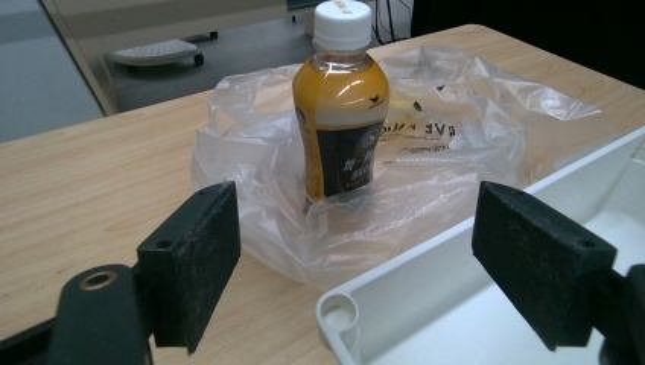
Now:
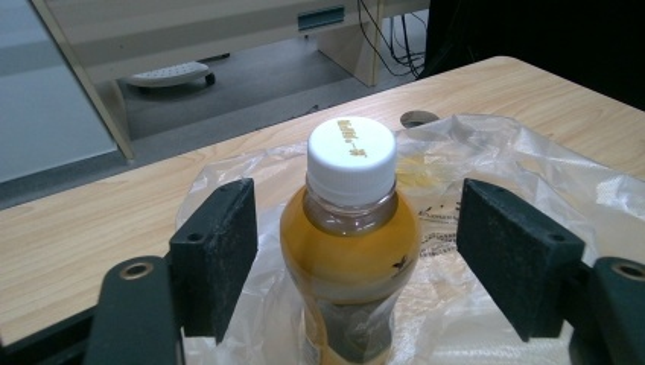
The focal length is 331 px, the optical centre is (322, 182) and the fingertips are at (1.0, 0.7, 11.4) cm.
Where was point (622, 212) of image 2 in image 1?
[547, 115]
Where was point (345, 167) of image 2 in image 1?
[338, 18]
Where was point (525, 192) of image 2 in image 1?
[478, 112]
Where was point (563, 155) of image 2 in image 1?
[507, 77]
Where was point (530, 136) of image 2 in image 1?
[481, 63]
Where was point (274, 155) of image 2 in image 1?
[279, 75]
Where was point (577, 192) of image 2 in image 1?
[515, 104]
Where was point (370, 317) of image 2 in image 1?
[355, 150]
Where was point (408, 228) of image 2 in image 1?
[380, 78]
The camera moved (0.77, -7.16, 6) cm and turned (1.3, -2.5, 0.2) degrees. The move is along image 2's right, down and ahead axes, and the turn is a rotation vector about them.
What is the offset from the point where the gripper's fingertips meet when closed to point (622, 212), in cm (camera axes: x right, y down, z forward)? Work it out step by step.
In image 1: (547, 115)
Lens distortion: small
Corrected for the turn = (547, 115) rotated by (-1.3, 2.5, -0.2) degrees = (567, 120)
Shift in y = 120 − 212 = -92 px
Pixels from centre = 120 − 182 = -62 px
Depth = (focal length × move down − pixels from centre × move ahead) ÷ shift = (331 × (-7.16) − (-62) × 6) ÷ (-92) = (-2369.96 − (-372)) ÷ (-92) = -1997.96 ÷ (-92) = 21.7 cm
Right of the camera ≈ 19.9 cm
Down from the camera ≈ 1.9 cm
Offset = (right, down, depth) − fingertips = (19.9, 1.9, 21.7) − (1.0, 0.7, 11.4) = (18.9, 1.2, 10.3) cm
Between the fingers? no
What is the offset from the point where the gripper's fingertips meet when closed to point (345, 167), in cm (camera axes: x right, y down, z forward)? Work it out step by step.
In image 1: (338, 18)
Lens distortion: small
Corrected for the turn = (338, 18) rotated by (-1.3, 2.5, -0.2) degrees = (352, 27)
Shift in y = 27 − 167 = -140 px
Pixels from centre = 27 − 182 = -155 px
Depth = (focal length × move down − pixels from centre × move ahead) ÷ shift = (331 × (-7.16) − (-155) × 6) ÷ (-140) = (-2369.96 − (-930)) ÷ (-140) = -1439.96 ÷ (-140) = 10.3 cm
Right of the camera = (x − centre x) × depth ÷ focal length = (345 − 322) × 10.3 ÷ 331 = 0.7 cm
Down from the camera = (y − centre y) × depth ÷ focal length = (167 − 182) × 10.3 ÷ 331 = -0.5 cm
Offset = (right, down, depth) − fingertips = (0.7, -0.5, 10.3) − (1.0, 0.7, 11.4) = (-0.3, -1.2, -1.1) cm
Between the fingers? maybe
